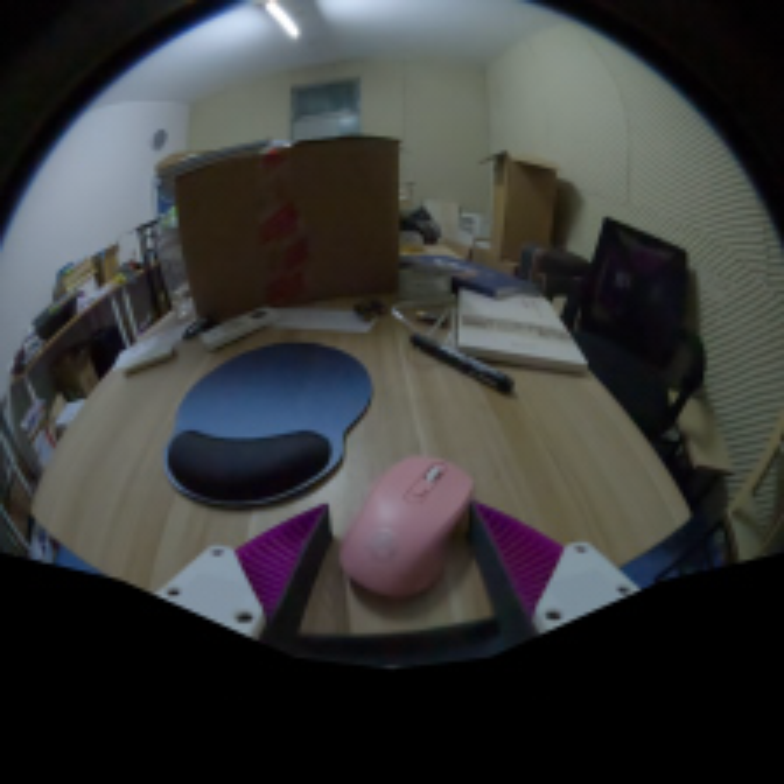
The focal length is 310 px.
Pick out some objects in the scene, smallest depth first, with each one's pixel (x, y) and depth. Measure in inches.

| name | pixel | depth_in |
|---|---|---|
| blue mouse pad | [267, 425] | 10.8 |
| black pen | [425, 344] | 14.8 |
| white book | [526, 330] | 15.7 |
| white book | [155, 348] | 17.3 |
| cardboard box | [313, 218] | 18.1 |
| white remote control | [253, 320] | 18.1 |
| cardboard box | [523, 187] | 61.2 |

